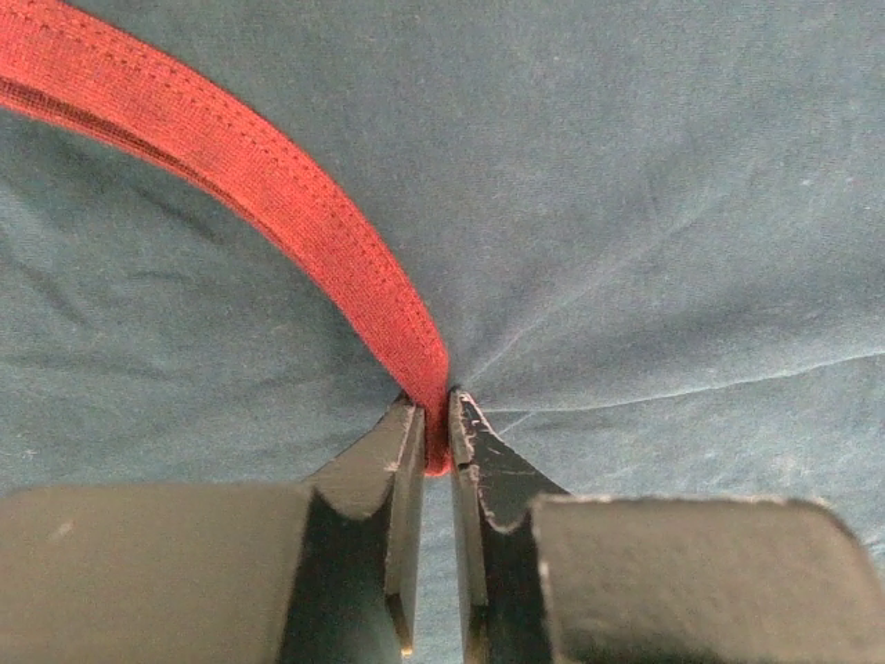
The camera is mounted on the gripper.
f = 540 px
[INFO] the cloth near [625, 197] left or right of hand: right
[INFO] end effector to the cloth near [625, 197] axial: 5.2 centimetres
